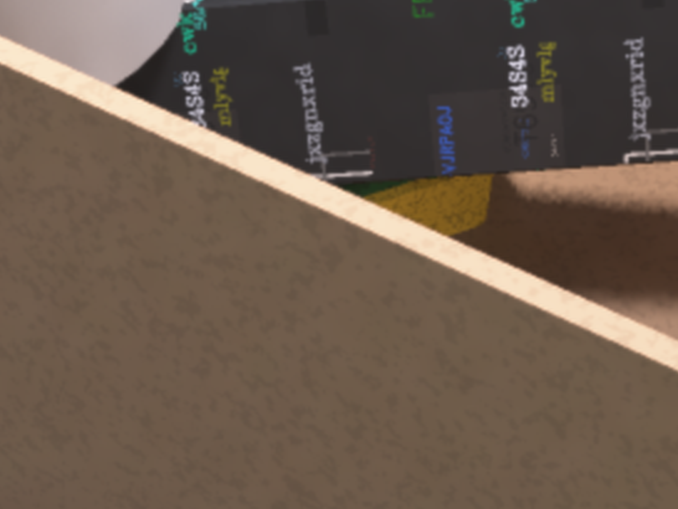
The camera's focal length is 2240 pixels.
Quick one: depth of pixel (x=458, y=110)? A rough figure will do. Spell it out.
forty-one centimetres
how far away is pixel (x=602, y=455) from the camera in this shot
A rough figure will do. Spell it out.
twenty-nine centimetres
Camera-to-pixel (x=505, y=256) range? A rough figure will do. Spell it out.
forty-five centimetres
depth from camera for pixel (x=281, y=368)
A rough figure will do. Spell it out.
thirty-two centimetres
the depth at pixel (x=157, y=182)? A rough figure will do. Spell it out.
thirty-one centimetres
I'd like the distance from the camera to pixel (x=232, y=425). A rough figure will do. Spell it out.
thirty-three centimetres
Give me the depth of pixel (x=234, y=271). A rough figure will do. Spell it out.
thirty-one centimetres
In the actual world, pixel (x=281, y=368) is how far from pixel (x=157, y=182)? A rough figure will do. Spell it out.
three centimetres
